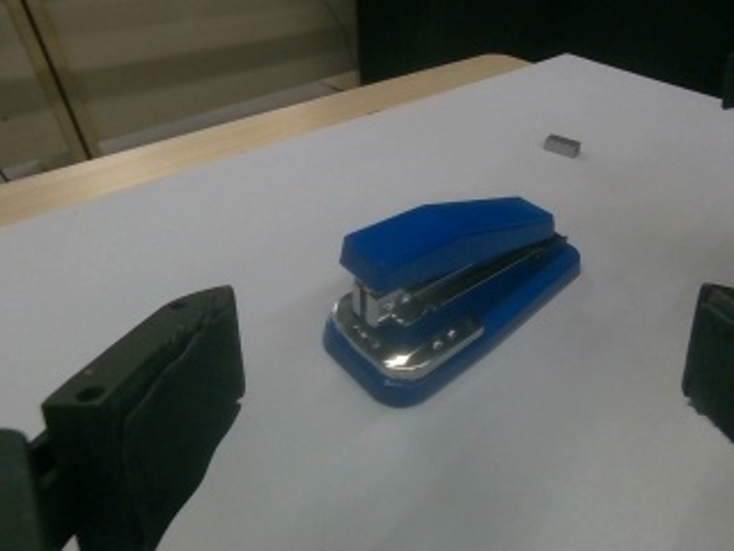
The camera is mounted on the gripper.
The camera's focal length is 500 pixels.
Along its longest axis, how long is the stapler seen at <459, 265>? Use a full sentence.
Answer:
End to end, the stapler seen at <459, 265> spans about 0.113 m.
